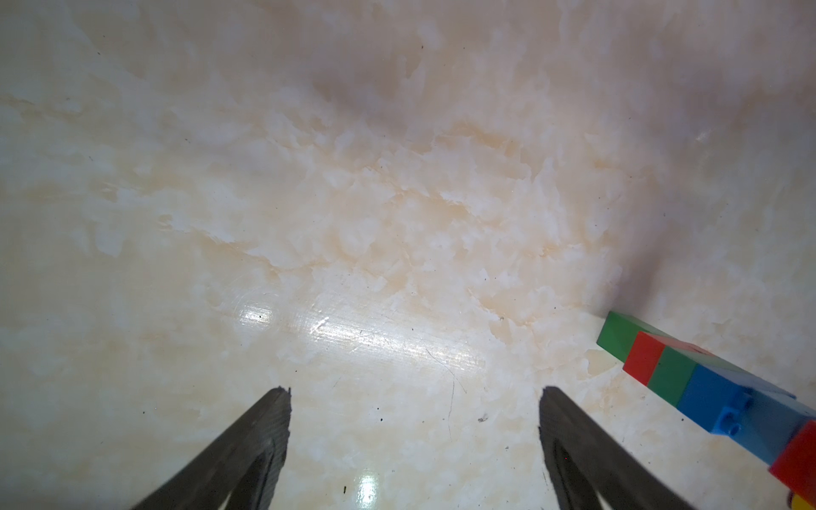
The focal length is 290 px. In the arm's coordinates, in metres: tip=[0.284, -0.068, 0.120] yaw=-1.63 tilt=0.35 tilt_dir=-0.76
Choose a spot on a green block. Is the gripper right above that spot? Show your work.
Green block: pixel (621, 328)
Where the gripper would land: (373, 290)
Offset right in the image ≈ 0.204 m
Offset up in the image ≈ -0.044 m
Image right, in the arm's axes = (cos(yaw), sin(yaw)) = (cos(-1.63), sin(-1.63)) = (-0.059, -0.998)
Image up, in the arm's axes = (-sin(yaw), cos(yaw)) = (0.998, -0.059)
Move = offset right * image right + offset up * image up = 0.204 * (-0.059, -0.998) + (-0.044) * (0.998, -0.059) = (-0.056, -0.201) m
Target = tip + move = (0.284, -0.068) + (-0.056, -0.201) = (0.228, -0.269) m
Distance to move = sqrt((-0.056)^2 + (-0.201)^2) = 0.209 m
Lined up (within 0.02 m)? 0.209 >= 0.02, so no
